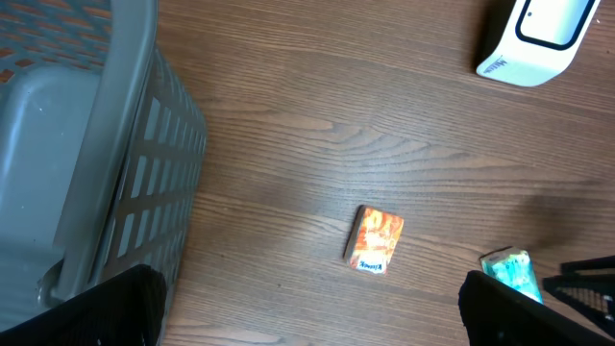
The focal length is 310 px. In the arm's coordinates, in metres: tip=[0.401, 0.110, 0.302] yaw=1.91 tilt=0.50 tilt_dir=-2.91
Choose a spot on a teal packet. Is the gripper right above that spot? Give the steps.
Teal packet: pixel (506, 263)
Going straight down, the gripper lands at: (293, 210)
Error right in the picture: about 0.261 m
Error up in the picture: about -0.061 m
Picture right, in the arm's axes = (cos(yaw), sin(yaw)) = (cos(1.91), sin(1.91)) = (-0.333, 0.943)
Picture up, in the arm's axes = (-sin(yaw), cos(yaw)) = (-0.943, -0.333)
Move = error right * picture right + error up * picture up = 0.261 * (-0.333, 0.943) + (-0.061) * (-0.943, -0.333) = (-0.029, 0.266) m
Goal = tip + move = (0.401, 0.110) + (-0.029, 0.266) = (0.372, 0.376) m
Distance to move = sqrt((-0.029)^2 + 0.266^2) = 0.268 m
Lined up (within 0.02 m)? 0.268 >= 0.02, so no
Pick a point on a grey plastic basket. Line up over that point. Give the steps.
Grey plastic basket: pixel (103, 134)
Going straight down, the gripper lands at: (293, 210)
Error right in the picture: about -0.075 m
Error up in the picture: about 0.049 m
Picture right, in the arm's axes = (cos(yaw), sin(yaw)) = (cos(1.91), sin(1.91)) = (-0.333, 0.943)
Picture up, in the arm's axes = (-sin(yaw), cos(yaw)) = (-0.943, -0.333)
Move = error right * picture right + error up * picture up = -0.075 * (-0.333, 0.943) + 0.049 * (-0.943, -0.333) = (-0.021, -0.087) m
Goal = tip + move = (0.401, 0.110) + (-0.021, -0.087) = (0.380, 0.023) m
Distance to move = sqrt((-0.021)^2 + (-0.087)^2) = 0.089 m
Already lined up (within 0.02 m)? 0.089 >= 0.02, so no
